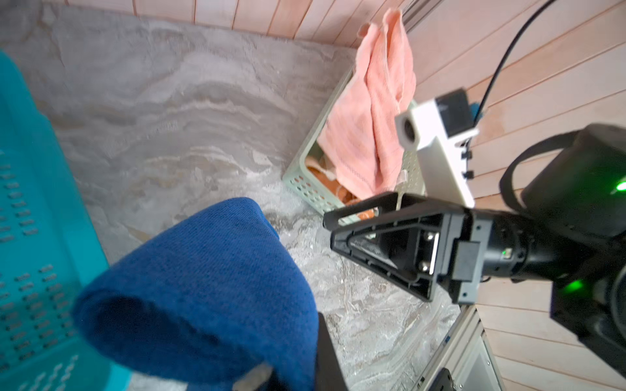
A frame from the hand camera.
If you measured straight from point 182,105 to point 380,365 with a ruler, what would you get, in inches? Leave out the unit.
20.7
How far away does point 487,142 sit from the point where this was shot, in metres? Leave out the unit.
0.509
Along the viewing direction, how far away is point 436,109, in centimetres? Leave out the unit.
16.3
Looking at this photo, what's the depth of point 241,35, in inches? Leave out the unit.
15.1
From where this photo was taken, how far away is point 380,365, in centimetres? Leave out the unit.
40.7
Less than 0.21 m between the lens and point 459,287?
Yes
